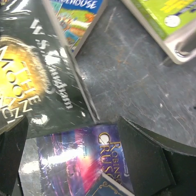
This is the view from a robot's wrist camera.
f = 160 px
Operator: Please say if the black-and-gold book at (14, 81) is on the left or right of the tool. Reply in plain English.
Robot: Left.
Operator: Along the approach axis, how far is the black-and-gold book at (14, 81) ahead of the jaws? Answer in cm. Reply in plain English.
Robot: 6.1 centimeters or so.
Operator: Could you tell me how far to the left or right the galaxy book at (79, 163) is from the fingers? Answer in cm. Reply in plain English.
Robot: Something like 1.3 centimeters right.
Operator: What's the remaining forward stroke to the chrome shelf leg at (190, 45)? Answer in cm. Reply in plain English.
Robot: Roughly 14.9 centimeters.
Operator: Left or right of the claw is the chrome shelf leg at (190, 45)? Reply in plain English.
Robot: For the chrome shelf leg at (190, 45), it's right.
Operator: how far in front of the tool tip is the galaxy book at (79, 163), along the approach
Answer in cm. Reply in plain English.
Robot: Looks like 3.1 centimeters.
